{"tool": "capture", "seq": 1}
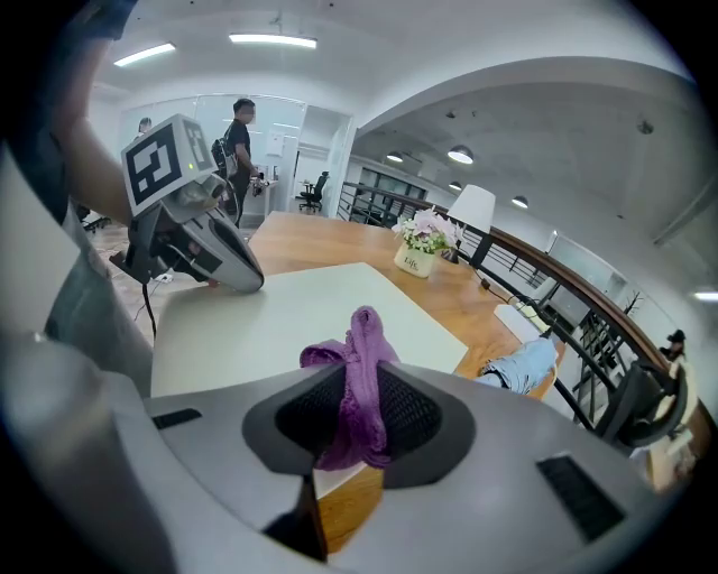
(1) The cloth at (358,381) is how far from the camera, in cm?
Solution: 9.8
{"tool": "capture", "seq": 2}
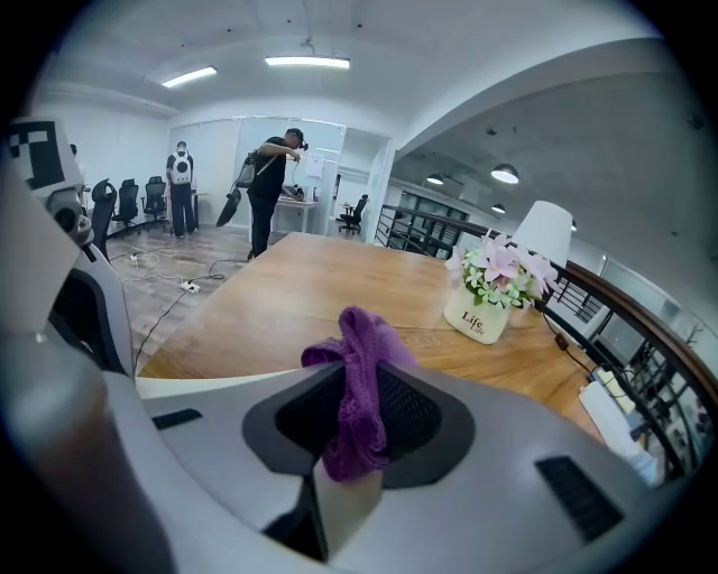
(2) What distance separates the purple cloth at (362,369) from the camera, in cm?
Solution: 9.9
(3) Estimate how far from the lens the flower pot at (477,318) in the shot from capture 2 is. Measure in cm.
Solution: 26.8
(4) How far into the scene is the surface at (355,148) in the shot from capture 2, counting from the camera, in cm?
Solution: 370.0
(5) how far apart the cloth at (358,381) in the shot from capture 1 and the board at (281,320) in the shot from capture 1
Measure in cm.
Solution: 11.4
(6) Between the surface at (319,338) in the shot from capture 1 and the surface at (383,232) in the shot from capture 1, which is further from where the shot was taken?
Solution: surface at (383,232) in the shot from capture 1
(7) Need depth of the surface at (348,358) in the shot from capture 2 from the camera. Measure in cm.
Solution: 10.3
